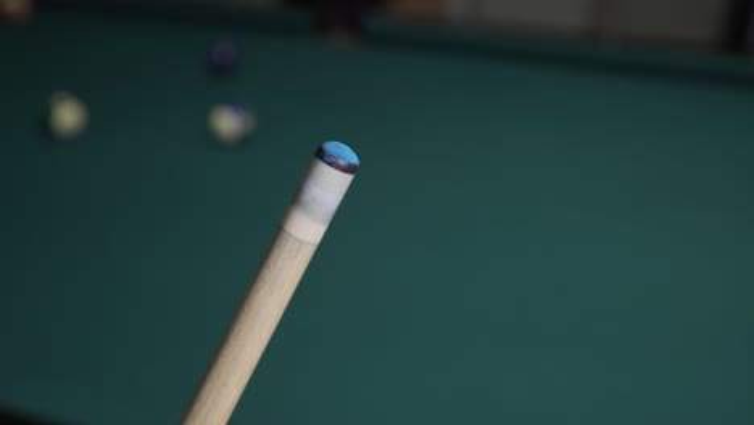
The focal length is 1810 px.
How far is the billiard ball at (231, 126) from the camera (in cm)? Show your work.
Edge pixels: (207, 124), (255, 124)
True span: about 5.7 cm
Span in pixels = 255 - 207 = 48 px
Distance = focal length * true span / span in pixels = 1810 * 5.7 / 48 = 214.9 cm
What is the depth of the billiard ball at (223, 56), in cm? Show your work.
Edge pixels: (223, 40), (223, 76)
True span: about 4.6 cm
Span in pixels = 76 - 40 = 36 px
Distance = focal length * true span / span in pixels = 1810 * 4.6 / 36 = 231.3 cm
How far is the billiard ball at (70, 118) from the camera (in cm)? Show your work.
Edge pixels: (65, 91), (65, 139)
True span: about 5.8 cm
Span in pixels = 139 - 91 = 48 px
Distance = focal length * true span / span in pixels = 1810 * 5.8 / 48 = 218.7 cm
